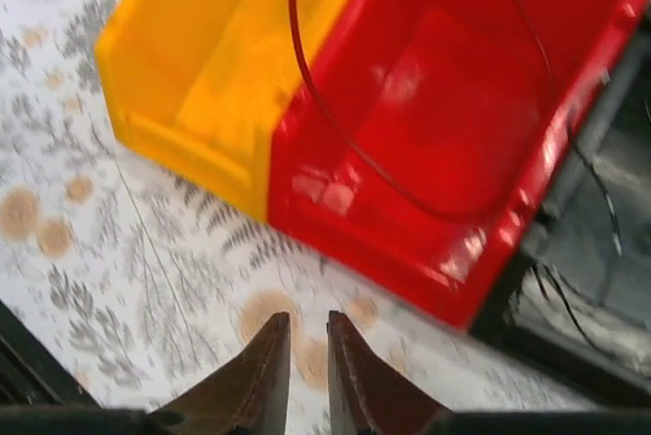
(1) How far does the TCP still need to travel forward to reach the level of the black open-topped plastic bin seen at (x=639, y=336)? Use a full sentence.
Solution: The fingertips would come level with the black open-topped plastic bin seen at (x=639, y=336) after a forward move of 5.3 centimeters.
(2) Lateral offset, tool tip to the yellow bin seen at (x=196, y=59)? Use a full sentence.
Solution: I need to move sideways to line up with the yellow bin seen at (x=196, y=59), and the move is 7.7 centimeters left.
(3) After a 10 centimeters push forward along its pointing axis, is the end effector still shy of the yellow bin seen at (x=196, y=59)? Yes or no?
Solution: yes
(4) Left or right: where is the black open-topped plastic bin seen at (x=639, y=336) relative to the jaws? Use a full sentence.
Solution: In the photo, the black open-topped plastic bin seen at (x=639, y=336) is found to the right of the gripper.
